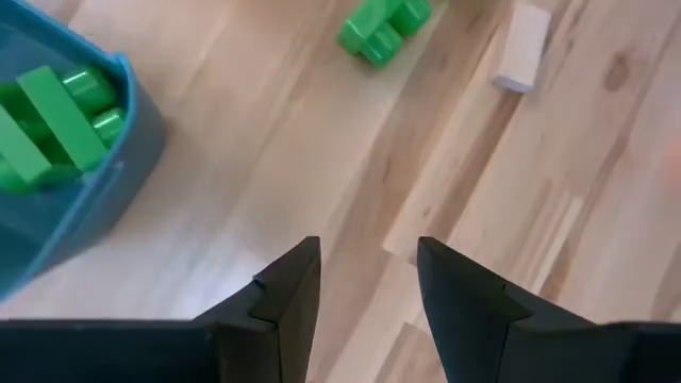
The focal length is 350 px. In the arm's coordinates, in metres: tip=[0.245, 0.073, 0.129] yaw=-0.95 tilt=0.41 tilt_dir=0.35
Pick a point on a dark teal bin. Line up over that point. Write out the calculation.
Dark teal bin: at (36, 240)
Where the gripper would land: (335, 230)
Error right in the picture ~ -0.200 m
Error up in the picture ~ -0.006 m
Picture right, in the arm's axes = (cos(yaw), sin(yaw)) = (cos(-0.95), sin(-0.95)) = (0.582, -0.813)
Picture up, in the arm's axes = (-sin(yaw), cos(yaw)) = (0.813, 0.582)
Move = error right * picture right + error up * picture up = -0.200 * (0.582, -0.813) + (-0.006) * (0.813, 0.582) = (-0.121, 0.159) m
New position = tip + move = (0.245, 0.073) + (-0.121, 0.159) = (0.124, 0.232) m
Distance to move = sqrt((-0.121)**2 + 0.159**2) = 0.200 m
Lined up before the move (within 0.02 m)? 0.200 >= 0.02, so no
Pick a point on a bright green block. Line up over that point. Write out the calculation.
Bright green block: at (40, 85)
Where the gripper would land: (335, 230)
Error right in the picture ~ -0.178 m
Error up in the picture ~ 0.088 m
Picture right, in the arm's axes = (cos(yaw), sin(yaw)) = (cos(-0.95), sin(-0.95)) = (0.582, -0.813)
Picture up, in the arm's axes = (-sin(yaw), cos(yaw)) = (0.813, 0.582)
Move = error right * picture right + error up * picture up = -0.178 * (0.582, -0.813) + 0.088 * (0.813, 0.582) = (-0.032, 0.196) m
New position = tip + move = (0.245, 0.073) + (-0.032, 0.196) = (0.213, 0.269) m
Distance to move = sqrt((-0.032)**2 + 0.196**2) = 0.199 m
Lined up before the move (within 0.02 m)? 0.199 >= 0.02, so no
